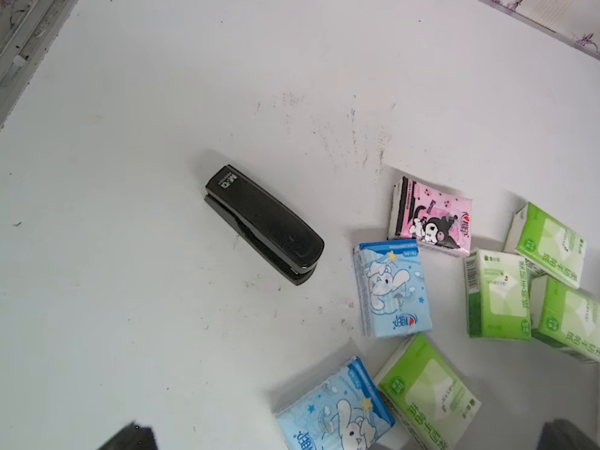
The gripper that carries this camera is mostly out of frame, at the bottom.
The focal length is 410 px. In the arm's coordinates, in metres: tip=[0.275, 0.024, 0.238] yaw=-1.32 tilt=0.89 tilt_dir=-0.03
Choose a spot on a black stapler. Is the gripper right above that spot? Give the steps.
Black stapler: at (262, 220)
Spot straight below the gripper: (252, 400)
Gap right in the image ≈ -0.006 m, after correcting for the viewing angle (in raw pixels, the point is right of the landing spot)
Gap up in the image ≈ 0.118 m
Image right, in the arm's axes = (cos(yaw), sin(yaw)) = (cos(-1.32), sin(-1.32)) = (0.248, -0.969)
Image up, in the arm's axes = (-sin(yaw), cos(yaw)) = (0.969, 0.248)
Move = gap right × image right + gap up × image up = -0.006 × (0.248, -0.969) + 0.118 × (0.969, 0.248) = (0.113, 0.035) m
Goal = tip + move = (0.275, 0.024) + (0.113, 0.035) = (0.388, 0.059) m
Length of the move = √(0.113² + 0.035²) = 0.118 m
Lined up (within 0.02 m)? 0.118 ≥ 0.02, so no
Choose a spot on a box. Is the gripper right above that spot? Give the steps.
Box: at (496, 270)
Spot straight below the gripper: (252, 400)
Gap right in the image ≈ 0.205 m
Gap up in the image ≈ 0.098 m
Image right, in the arm's axes = (cos(yaw), sin(yaw)) = (cos(-1.32), sin(-1.32)) = (0.248, -0.969)
Image up, in the arm's axes = (-sin(yaw), cos(yaw)) = (0.969, 0.248)
Move = gap right × image right + gap up × image up = 0.205 × (0.248, -0.969) + 0.098 × (0.969, 0.248) = (0.146, -0.174) m
Goal = tip + move = (0.275, 0.024) + (0.146, -0.174) = (0.421, -0.150) m
Length of the move = √(0.146² + (-0.174)²) = 0.227 m
Lined up (within 0.02 m)? 0.227 ≥ 0.02, so no
